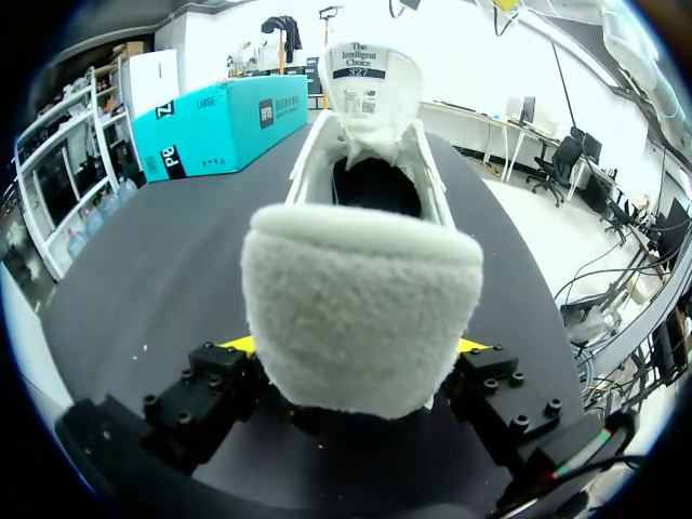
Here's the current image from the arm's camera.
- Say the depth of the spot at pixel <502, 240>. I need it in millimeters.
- About 214 mm
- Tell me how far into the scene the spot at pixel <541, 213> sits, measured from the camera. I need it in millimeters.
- About 1767 mm
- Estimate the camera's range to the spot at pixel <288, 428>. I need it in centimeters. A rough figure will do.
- About 9 cm
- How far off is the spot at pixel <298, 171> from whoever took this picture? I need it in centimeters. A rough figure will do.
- About 11 cm
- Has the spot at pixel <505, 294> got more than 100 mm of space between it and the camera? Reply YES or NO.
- YES
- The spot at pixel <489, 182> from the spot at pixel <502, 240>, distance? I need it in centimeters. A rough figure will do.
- About 252 cm
